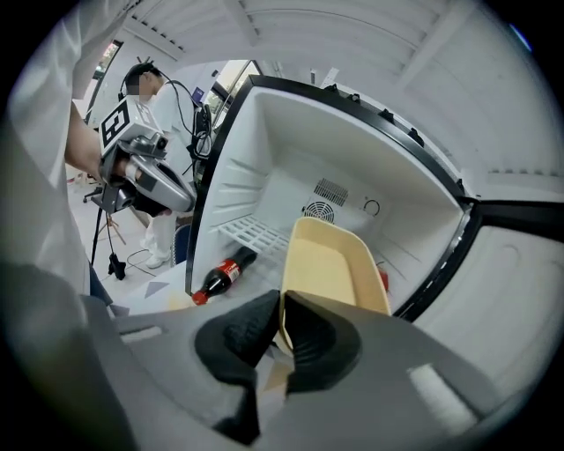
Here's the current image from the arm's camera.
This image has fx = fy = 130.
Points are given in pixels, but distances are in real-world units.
Please compute the straight-line distance between point (307, 209) and point (229, 161).
~9.5 inches
Is it more than 10 inches from the camera to point (365, 123)?
no
Depth estimate for point (233, 107), please.
~5.8 inches
am i right that point (307, 209) is further from camera than point (227, 210)
yes
